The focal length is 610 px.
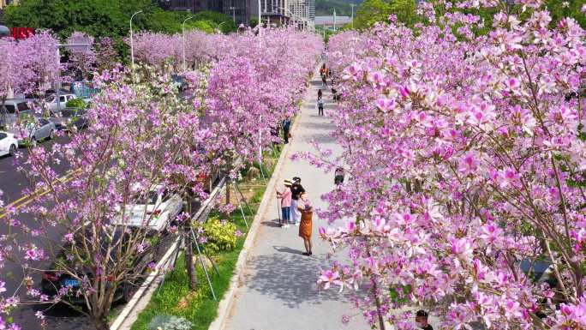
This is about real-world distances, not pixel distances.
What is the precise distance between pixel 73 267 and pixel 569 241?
855 centimetres

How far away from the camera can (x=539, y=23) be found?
555cm

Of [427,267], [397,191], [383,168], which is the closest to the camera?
[427,267]

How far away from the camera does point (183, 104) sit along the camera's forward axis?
43.8 feet

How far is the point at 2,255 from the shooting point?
26.5 ft

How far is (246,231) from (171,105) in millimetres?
5079

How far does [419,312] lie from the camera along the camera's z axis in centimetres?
821

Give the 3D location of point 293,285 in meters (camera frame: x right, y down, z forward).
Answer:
(0.01, 2.56, 13.05)

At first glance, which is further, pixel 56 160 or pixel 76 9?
pixel 76 9

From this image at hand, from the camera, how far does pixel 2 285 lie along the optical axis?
278 inches

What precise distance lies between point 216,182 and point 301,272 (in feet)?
31.0

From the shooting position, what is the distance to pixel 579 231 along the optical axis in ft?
18.0

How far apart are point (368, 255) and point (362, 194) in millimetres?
3539

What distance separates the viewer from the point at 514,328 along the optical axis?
5293mm

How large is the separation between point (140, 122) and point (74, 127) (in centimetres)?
121

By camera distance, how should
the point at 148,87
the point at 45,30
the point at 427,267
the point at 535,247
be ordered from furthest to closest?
the point at 45,30, the point at 148,87, the point at 535,247, the point at 427,267

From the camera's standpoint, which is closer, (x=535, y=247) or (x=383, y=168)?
(x=535, y=247)

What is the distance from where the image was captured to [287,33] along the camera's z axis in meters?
33.8

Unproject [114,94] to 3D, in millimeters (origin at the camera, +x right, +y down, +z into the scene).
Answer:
(-2790, -1097, 9602)

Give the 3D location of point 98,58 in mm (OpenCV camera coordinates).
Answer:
(-17970, -9795, 56688)

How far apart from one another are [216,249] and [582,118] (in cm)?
1024

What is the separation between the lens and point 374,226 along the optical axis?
15.7ft
